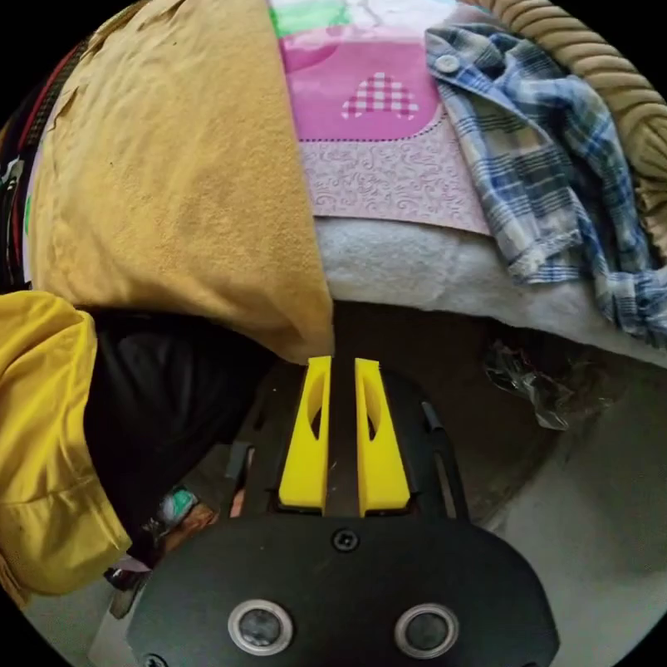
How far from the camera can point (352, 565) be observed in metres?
0.03

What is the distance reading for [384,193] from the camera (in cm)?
11.3

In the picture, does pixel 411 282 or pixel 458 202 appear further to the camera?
pixel 411 282

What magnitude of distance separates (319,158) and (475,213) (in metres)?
0.09

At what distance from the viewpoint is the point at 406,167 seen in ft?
0.34

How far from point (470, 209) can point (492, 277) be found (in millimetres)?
40

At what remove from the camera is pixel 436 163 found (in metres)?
0.10

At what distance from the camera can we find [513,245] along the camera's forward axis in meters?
0.09

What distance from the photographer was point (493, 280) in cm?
11.5

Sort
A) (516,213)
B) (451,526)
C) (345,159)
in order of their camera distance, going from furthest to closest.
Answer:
(345,159), (516,213), (451,526)

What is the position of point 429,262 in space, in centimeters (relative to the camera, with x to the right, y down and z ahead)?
(5.3, -4.0, 12.1)

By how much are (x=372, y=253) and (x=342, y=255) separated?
0.057 ft

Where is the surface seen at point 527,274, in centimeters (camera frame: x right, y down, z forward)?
(9.4, -3.1, 8.8)

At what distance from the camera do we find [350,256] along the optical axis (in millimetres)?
131

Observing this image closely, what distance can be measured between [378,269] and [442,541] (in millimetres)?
128

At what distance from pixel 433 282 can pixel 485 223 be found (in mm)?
45

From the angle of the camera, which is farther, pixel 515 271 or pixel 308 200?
pixel 308 200

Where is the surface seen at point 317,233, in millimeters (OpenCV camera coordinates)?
(-10, -60, 132)

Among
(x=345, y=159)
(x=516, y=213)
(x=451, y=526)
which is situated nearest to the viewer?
(x=451, y=526)

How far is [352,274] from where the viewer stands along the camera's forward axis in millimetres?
137

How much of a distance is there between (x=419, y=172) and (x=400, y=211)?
0.082 ft

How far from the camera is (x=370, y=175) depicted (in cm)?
11.2
